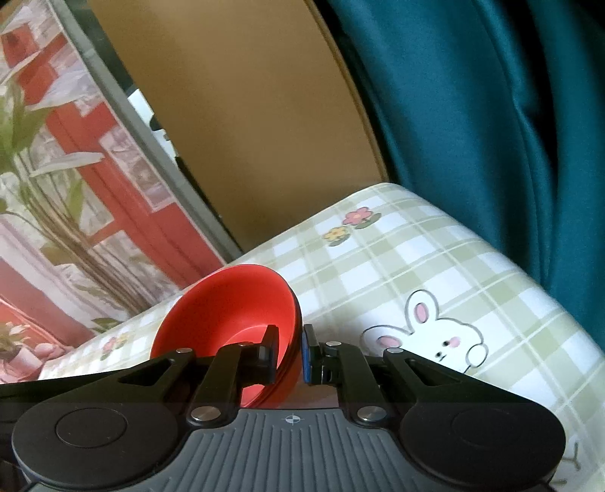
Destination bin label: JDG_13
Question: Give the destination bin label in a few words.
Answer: JDG_13

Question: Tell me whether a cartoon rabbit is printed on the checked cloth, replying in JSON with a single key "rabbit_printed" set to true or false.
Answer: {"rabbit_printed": true}

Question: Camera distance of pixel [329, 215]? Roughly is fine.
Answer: 0.41 m.

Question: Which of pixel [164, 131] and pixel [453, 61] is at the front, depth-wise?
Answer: Pixel [453, 61].

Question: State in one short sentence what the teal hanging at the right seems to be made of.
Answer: It seems to be made of smooth, draped fabric.

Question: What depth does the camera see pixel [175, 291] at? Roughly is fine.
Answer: 0.50 m.

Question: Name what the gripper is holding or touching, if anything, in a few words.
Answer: A red bowl or cup

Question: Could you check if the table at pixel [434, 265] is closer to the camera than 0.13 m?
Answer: Nope.

